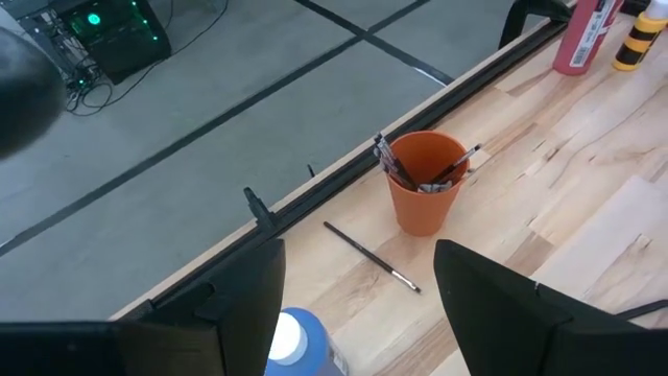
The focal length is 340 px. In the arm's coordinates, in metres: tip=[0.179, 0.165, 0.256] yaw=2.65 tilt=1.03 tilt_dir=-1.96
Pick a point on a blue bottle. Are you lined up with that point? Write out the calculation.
Blue bottle: at (305, 355)
Spot straight below the gripper: below the image
Offset right in the image ≈ -0.051 m
Offset up in the image ≈ -0.001 m
Image right, in the arm's axes = (cos(yaw), sin(yaw)) = (cos(2.65), sin(2.65)) = (-0.882, 0.472)
Image up, in the arm's axes = (-sin(yaw), cos(yaw)) = (-0.472, -0.882)
Move = offset right × image right + offset up × image up = -0.051 × (-0.882, 0.472) + (-0.001) × (-0.472, -0.882) = (0.045, -0.023) m
Goal = tip + move = (0.179, 0.165) + (0.045, -0.023) = (0.224, 0.142) m
Length of the move = √(0.045² + (-0.023)²) = 0.051 m
Lined up (within 0.02 m)? 0.051 ≥ 0.02, so no
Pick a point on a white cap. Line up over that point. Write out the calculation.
White cap: at (290, 338)
Spot straight below the gripper: below the image
Offset right in the image ≈ -0.055 m
Offset up in the image ≈ 0.002 m
Image right, in the arm's axes = (cos(yaw), sin(yaw)) = (cos(2.65), sin(2.65)) = (-0.882, 0.472)
Image up, in the arm's axes = (-sin(yaw), cos(yaw)) = (-0.472, -0.882)
Move = offset right × image right + offset up × image up = -0.055 × (-0.882, 0.472) + 0.002 × (-0.472, -0.882) = (0.048, -0.028) m
Goal = tip + move = (0.179, 0.165) + (0.048, -0.028) = (0.227, 0.137) m
Length of the move = √(0.048² + (-0.028)²) = 0.056 m
Lined up already (within 0.02 m)? 0.056 ≥ 0.02, so no
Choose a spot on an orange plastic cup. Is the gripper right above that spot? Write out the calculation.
Orange plastic cup: at (428, 150)
Spot straight below the gripper: below the image
Offset right in the image ≈ 0.062 m
Offset up in the image ≈ 0.207 m
Image right, in the arm's axes = (cos(yaw), sin(yaw)) = (cos(2.65), sin(2.65)) = (-0.882, 0.472)
Image up, in the arm's axes = (-sin(yaw), cos(yaw)) = (-0.472, -0.882)
Move = offset right × image right + offset up × image up = 0.062 × (-0.882, 0.472) + 0.207 × (-0.472, -0.882) = (-0.152, -0.153) m
Goal = tip + move = (0.179, 0.165) + (-0.152, -0.153) = (0.027, 0.012) m
Length of the move = √((-0.152)² + (-0.153)²) = 0.216 m
Lined up (within 0.02 m)? 0.216 ≥ 0.02, so no
